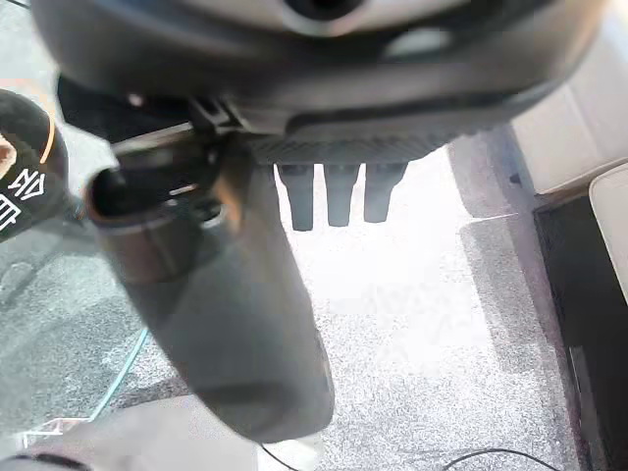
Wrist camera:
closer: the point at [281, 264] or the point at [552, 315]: the point at [281, 264]
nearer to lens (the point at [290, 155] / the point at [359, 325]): the point at [290, 155]
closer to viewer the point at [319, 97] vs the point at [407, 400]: the point at [319, 97]
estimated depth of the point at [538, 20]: 4.1cm
